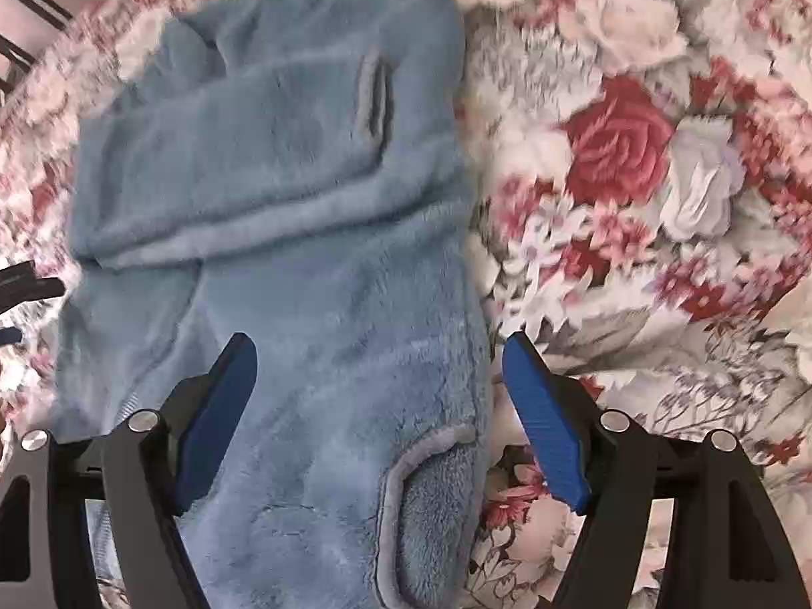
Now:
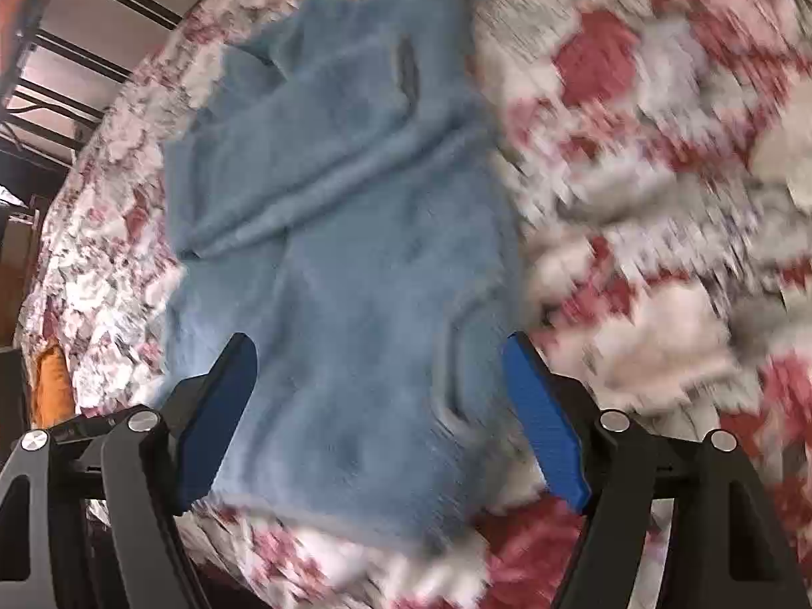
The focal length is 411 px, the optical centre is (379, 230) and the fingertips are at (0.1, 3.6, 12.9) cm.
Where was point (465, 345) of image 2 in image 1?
[416, 508]
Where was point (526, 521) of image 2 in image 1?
out of view
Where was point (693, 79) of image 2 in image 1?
[727, 202]
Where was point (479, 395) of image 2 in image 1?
[431, 576]
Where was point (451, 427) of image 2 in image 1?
out of view
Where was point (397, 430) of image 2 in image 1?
[330, 596]
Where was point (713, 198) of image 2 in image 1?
[721, 352]
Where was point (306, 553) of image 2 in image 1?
out of view
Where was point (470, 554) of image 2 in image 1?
out of view
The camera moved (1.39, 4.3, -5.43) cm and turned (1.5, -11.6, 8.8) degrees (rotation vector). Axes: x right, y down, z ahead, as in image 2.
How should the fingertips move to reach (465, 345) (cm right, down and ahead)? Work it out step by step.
In image 1: (416, 508)
Lens distortion: too large to triangulate
Depth ≈ 15.6 cm
Right of the camera ≈ 3.4 cm
Down from the camera ≈ 4.6 cm
From the fingertips = (right, down, depth) - fingertips = (3.4, 4.6, 15.6) - (0.1, 3.6, 12.9) = (3.3, 1.0, 2.7) cm
Between the fingers? no
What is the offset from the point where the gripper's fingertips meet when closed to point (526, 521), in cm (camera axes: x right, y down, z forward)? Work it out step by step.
In image 1: out of view, so can't triangulate
Depth ≈ 11.2 cm
Right of the camera ≈ 5.3 cm
Down from the camera ≈ 10.4 cm
From the fingertips = (right, down, depth) - fingertips = (5.3, 10.4, 11.2) - (0.1, 3.6, 12.9) = (5.2, 6.8, -1.7) cm
Between the fingers? no
